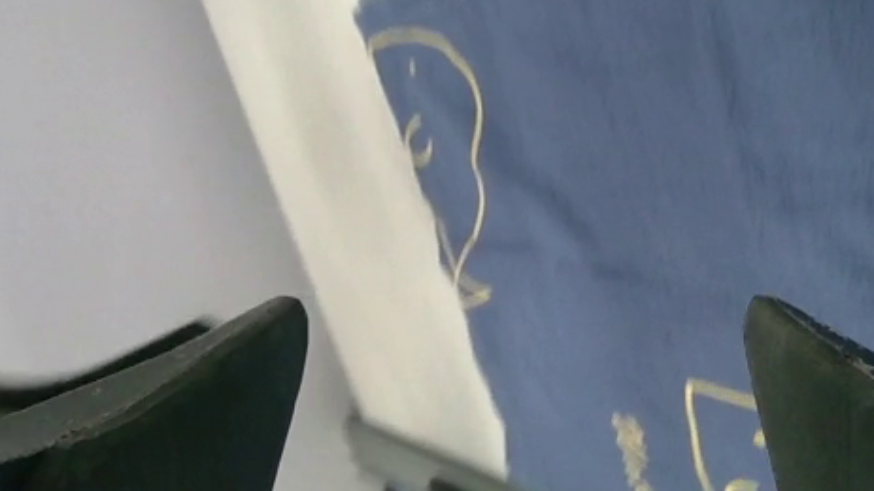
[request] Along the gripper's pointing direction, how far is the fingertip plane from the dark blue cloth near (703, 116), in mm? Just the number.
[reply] 175
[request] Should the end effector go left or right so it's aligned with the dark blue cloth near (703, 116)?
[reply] right
